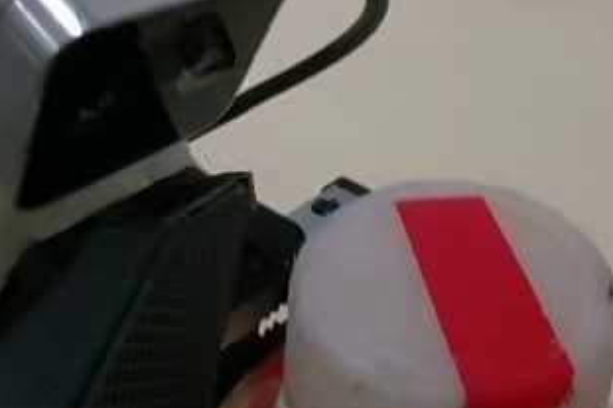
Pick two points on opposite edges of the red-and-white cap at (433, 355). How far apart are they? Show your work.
Real size ≈ 4.0 cm
Edges: (288, 334), (612, 381)
Size in pixels = √((612 - 288)² + (381 - 334)²) = 327 px
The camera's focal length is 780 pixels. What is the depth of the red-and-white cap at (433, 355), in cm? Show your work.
Depth = focal length · real size / size in pixels = 780 · 4.0 / 327 = 9.5 cm
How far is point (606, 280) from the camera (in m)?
0.10
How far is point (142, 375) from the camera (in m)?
0.07
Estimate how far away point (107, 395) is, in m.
0.06
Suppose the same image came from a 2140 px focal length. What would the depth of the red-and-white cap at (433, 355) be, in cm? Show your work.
Depth = focal length · real size / size in pixels = 2140 · 4.0 / 327 = 26.2 cm
